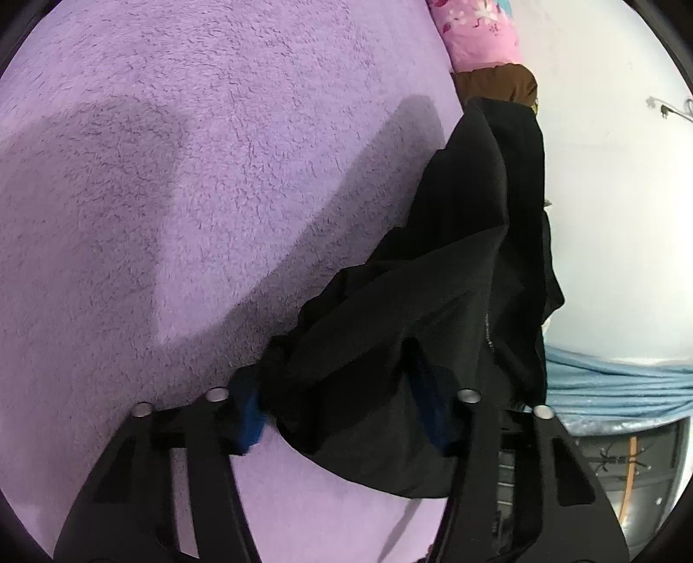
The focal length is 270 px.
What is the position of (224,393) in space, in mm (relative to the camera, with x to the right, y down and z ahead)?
(-36, 33, 70)

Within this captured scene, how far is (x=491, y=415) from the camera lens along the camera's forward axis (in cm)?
5.9

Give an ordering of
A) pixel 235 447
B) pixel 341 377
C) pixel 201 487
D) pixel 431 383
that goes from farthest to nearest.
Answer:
1. pixel 341 377
2. pixel 431 383
3. pixel 235 447
4. pixel 201 487

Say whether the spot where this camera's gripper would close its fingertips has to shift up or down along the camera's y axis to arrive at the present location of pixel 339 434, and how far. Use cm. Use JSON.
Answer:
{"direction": "down", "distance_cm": 2.8}

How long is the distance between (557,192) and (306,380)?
137.2 centimetres

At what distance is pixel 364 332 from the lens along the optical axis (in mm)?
95

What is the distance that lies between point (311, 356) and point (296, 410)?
24mm

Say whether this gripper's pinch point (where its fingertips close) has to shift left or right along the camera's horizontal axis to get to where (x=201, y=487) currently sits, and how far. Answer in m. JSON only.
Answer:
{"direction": "left", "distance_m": 0.030}

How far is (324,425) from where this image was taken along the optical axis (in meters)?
0.098

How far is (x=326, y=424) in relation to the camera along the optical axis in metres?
0.099

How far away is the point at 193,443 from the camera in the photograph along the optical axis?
4.9 centimetres

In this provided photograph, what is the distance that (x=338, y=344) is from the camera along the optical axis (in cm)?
9.2

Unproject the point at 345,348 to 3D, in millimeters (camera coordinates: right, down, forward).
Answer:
(1, 23, 93)

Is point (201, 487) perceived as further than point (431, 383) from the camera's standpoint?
No

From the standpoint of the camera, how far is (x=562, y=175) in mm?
832

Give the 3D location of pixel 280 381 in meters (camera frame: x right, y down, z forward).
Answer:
(-0.022, 0.035, 0.088)

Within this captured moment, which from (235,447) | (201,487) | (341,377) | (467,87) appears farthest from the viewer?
(467,87)

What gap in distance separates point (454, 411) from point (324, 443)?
0.058 m

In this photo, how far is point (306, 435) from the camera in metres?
0.096

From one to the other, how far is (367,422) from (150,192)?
0.396 ft

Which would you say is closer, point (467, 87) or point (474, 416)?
point (474, 416)

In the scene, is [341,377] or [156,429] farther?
[341,377]

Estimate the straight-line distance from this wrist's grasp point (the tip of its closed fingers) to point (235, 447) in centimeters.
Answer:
7.8

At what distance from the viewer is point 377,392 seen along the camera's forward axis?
3.97 inches

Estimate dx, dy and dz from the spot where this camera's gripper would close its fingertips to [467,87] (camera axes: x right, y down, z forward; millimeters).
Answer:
(235, -405, 238)

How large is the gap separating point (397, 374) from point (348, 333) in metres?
0.029

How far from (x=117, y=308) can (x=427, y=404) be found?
104 millimetres
